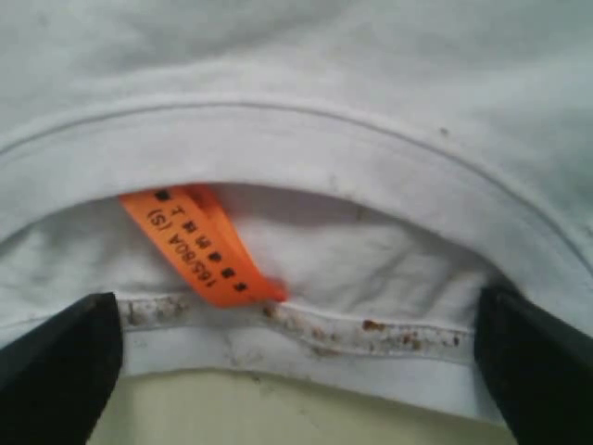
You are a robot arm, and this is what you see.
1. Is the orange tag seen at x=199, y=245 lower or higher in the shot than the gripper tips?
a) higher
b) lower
a
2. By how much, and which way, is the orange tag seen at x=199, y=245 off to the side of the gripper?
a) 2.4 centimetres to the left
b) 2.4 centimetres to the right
a
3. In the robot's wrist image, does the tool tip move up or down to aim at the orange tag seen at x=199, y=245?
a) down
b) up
b
